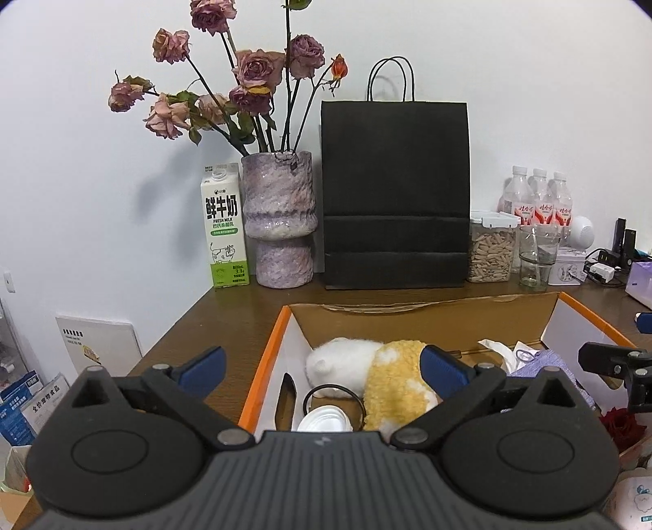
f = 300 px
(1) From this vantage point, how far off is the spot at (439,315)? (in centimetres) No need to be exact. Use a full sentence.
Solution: From the viewpoint of this photo, the spot at (439,315) is 31 centimetres away.
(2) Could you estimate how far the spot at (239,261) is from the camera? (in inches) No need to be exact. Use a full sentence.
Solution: Along the camera's viewing axis, the spot at (239,261) is 22 inches out.
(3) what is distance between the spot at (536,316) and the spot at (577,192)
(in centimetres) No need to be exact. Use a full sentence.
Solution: The straight-line distance between the spot at (536,316) and the spot at (577,192) is 51 centimetres.
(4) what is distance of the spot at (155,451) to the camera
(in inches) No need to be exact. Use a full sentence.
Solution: From where the picture was taken, the spot at (155,451) is about 2 inches away.
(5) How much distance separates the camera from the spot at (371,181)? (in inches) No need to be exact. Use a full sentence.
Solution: From where the picture was taken, the spot at (371,181) is about 19 inches away.
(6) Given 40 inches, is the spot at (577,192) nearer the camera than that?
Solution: yes
